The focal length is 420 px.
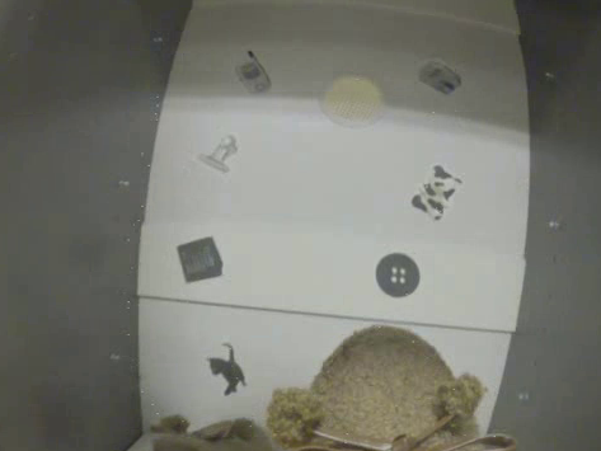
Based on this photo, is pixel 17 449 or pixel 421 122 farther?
pixel 421 122

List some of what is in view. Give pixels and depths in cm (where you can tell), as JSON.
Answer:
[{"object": "fuzzy brown slipper", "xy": [389, 432]}, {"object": "back panel", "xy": [344, 216], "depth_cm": 37.5}]

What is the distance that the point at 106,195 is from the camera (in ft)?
1.028

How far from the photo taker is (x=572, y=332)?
25.1 centimetres

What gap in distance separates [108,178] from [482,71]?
1.239ft

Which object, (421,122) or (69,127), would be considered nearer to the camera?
(69,127)

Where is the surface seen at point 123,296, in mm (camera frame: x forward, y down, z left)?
(344, 66, 158)

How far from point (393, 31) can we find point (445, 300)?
33.0cm

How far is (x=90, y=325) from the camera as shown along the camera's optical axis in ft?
0.949

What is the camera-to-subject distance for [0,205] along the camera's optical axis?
194mm

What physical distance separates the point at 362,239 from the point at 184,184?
6.93 inches

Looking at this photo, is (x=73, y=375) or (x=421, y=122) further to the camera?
(x=421, y=122)

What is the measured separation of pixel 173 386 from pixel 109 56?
349mm

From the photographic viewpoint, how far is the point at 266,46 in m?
0.408

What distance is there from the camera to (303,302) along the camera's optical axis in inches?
14.34

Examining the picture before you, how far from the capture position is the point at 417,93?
0.389 m

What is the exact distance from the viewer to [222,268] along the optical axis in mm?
374

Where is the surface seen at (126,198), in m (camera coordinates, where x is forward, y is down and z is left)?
(0.346, -0.033, 0.151)
